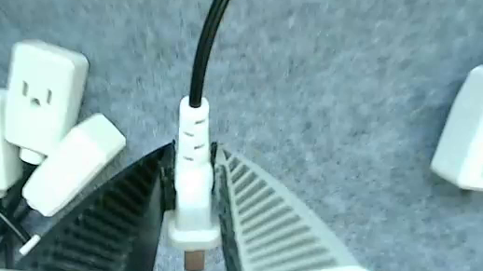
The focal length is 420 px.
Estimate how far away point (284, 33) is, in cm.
19.5
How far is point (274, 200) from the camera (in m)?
0.10
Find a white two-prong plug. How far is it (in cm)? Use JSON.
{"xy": [467, 154], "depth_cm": 17.8}
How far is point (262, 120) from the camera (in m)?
0.20
